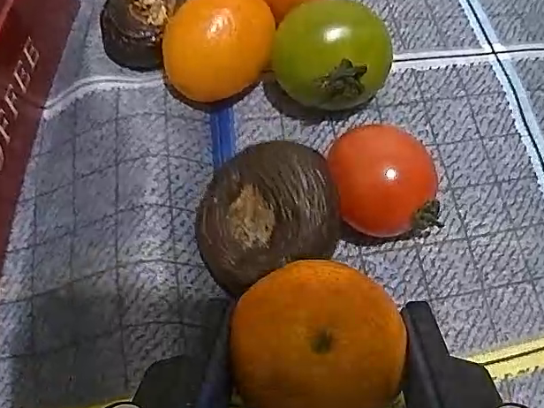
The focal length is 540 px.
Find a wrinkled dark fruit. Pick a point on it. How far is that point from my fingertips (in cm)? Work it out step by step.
Where the fingertips would meet: pixel (313, 313), depth ≈ 13.1 cm
Wrinkled dark fruit: pixel (266, 215), depth ≈ 13.0 cm
Forward = object depth - fingertip depth = 13.0 - 13.1 = -0.1 cm
Right of the fingertips ≈ -1.1 cm
Down from the fingertips ≈ -2.4 cm
Straight-line distance = √(forward² + right² + down²) = √((-0.1)² + (-1.1)² + (-2.4)²) = 2.6 cm
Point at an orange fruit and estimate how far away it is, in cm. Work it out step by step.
Pixel: (314, 334)
Edges: (230, 343), (406, 352)
Size in pixels = √((406 - 230)² + (352 - 343)²) = 176 px
Actual size ≈ 3.4 cm
Depth = focal length · actual size / size in pixels = 540 · 3.4 / 176 = 10.4 cm
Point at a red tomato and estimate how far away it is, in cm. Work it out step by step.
Pixel: (383, 170)
Edges: (370, 125), (400, 235)
Size in pixels = √((400 - 370)² + (235 - 125)²) = 114 px
Actual size ≈ 3.0 cm
Depth = focal length · actual size / size in pixels = 540 · 3.0 / 114 = 14.2 cm
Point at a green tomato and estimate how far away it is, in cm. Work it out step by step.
Pixel: (329, 43)
Edges: (274, 44), (390, 62)
Size in pixels = √((390 - 274)² + (62 - 44)²) = 117 px
Actual size ≈ 3.5 cm
Depth = focal length · actual size / size in pixels = 540 · 3.5 / 117 = 16.2 cm
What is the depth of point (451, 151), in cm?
17.3
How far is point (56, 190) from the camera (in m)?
0.159
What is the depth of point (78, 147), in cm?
16.5
